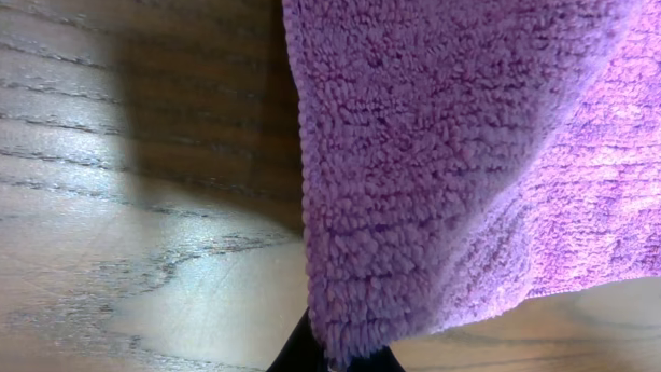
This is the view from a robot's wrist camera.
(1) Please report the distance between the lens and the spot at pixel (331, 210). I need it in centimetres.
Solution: 8.1 cm.
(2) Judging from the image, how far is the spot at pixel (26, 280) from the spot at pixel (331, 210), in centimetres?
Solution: Close to 7.9 cm.
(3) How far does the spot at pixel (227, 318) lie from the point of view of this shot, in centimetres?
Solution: Approximately 11.4 cm.
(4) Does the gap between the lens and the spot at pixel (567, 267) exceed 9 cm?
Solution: Yep.
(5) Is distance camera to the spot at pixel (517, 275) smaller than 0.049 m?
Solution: Nope.
